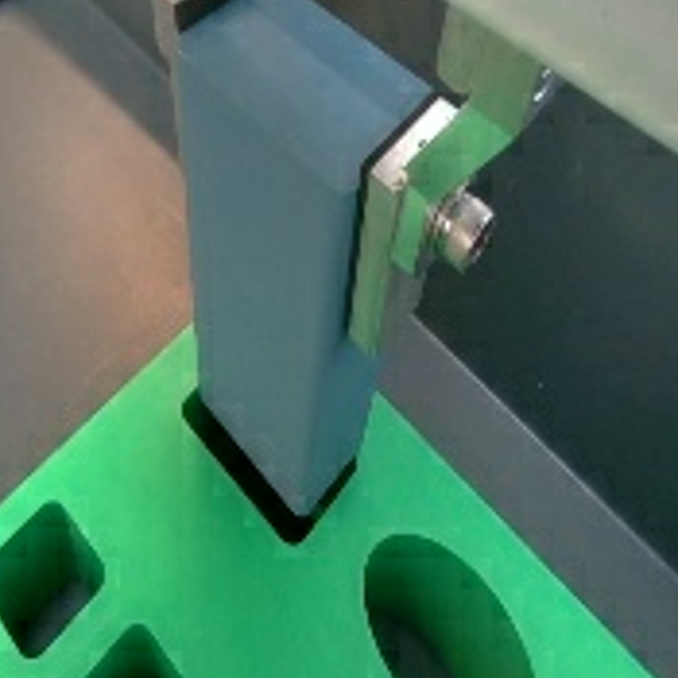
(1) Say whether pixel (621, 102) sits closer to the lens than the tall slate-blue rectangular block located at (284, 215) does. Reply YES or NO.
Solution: YES
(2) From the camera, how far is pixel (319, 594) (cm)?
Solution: 17.8 centimetres from the camera.
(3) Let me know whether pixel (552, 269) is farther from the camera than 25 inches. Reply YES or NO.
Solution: NO
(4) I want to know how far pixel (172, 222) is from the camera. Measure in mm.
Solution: The depth is 299 millimetres.
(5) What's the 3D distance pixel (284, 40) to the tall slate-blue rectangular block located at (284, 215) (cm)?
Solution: Roughly 2.7 centimetres.
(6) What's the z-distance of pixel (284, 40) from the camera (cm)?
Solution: 12.5 centimetres or so.
